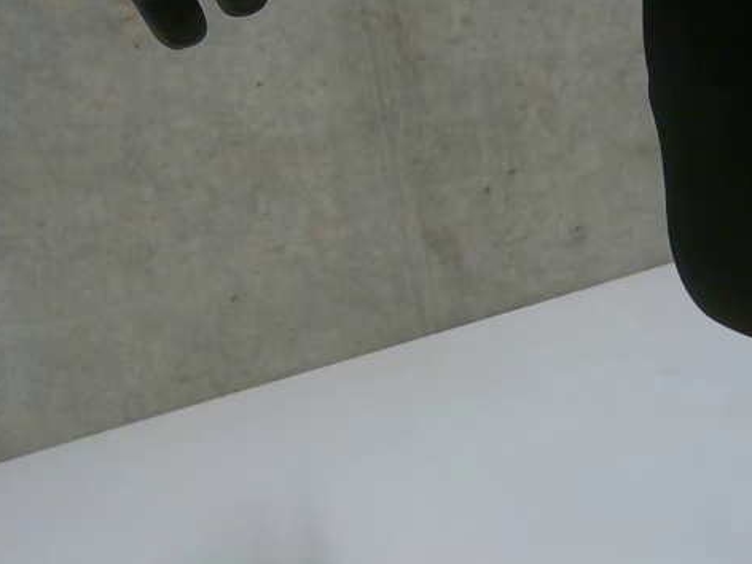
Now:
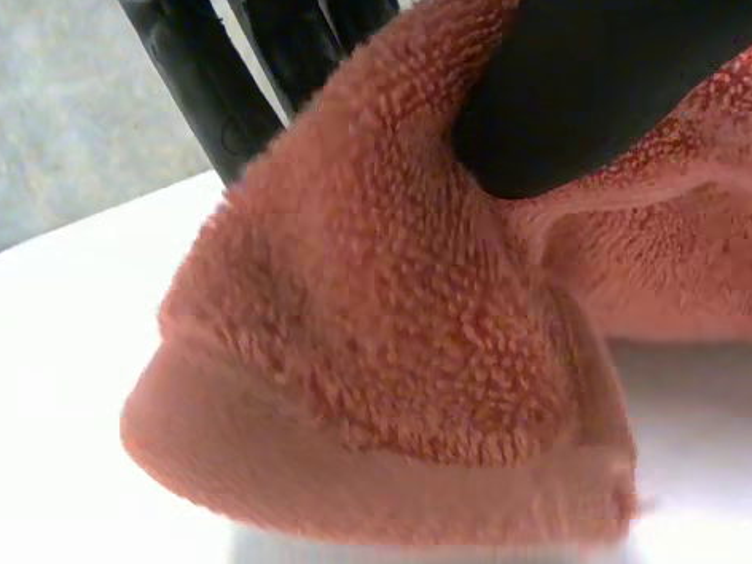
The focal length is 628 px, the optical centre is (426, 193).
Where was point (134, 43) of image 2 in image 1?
[100, 293]
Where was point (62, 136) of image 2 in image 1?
[7, 375]
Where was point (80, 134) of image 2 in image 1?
[25, 375]
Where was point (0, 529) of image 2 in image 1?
out of view
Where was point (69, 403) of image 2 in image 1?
out of view
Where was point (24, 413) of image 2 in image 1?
out of view
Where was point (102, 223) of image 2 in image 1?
[26, 476]
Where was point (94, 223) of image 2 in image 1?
[17, 474]
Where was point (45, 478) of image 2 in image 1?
out of view
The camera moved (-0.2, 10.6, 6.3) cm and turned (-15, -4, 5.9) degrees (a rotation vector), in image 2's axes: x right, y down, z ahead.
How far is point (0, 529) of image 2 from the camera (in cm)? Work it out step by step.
In image 1: out of view, so can't triangulate
Depth ≈ 21.4 cm
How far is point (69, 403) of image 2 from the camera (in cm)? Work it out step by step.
In image 1: out of view, so can't triangulate
Depth ≈ 27.8 cm
